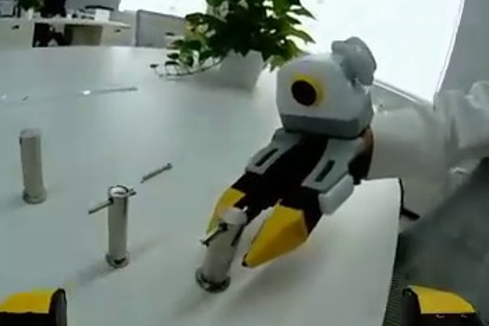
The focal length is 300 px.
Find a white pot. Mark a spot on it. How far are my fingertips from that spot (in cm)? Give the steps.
Where the fingertips would meet: pixel (236, 302), depth: about 11.6 cm
White pot: pixel (240, 71), depth: about 90.0 cm
Ahead = object depth - fingertip depth = 90.0 - 11.6 = 78.4 cm
Right of the fingertips: about 3.4 cm
Down from the fingertips: about -35.0 cm
Straight-line distance = sqrt(ahead^2 + right^2 + down^2) = sqrt(78.4^2 + 3.4^2 + (-35.0)^2) = 85.9 cm
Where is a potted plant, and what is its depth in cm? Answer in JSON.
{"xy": [248, 29], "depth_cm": 85.4}
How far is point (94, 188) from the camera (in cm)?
27.3
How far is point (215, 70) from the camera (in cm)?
106.8
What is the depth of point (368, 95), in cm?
22.5
